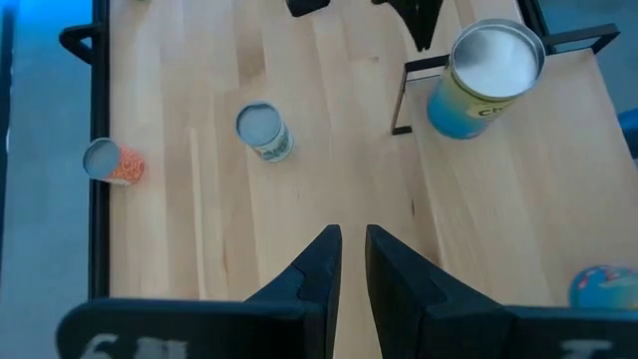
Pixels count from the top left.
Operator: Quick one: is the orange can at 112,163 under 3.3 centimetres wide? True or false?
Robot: false
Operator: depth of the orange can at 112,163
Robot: about 48.5 centimetres
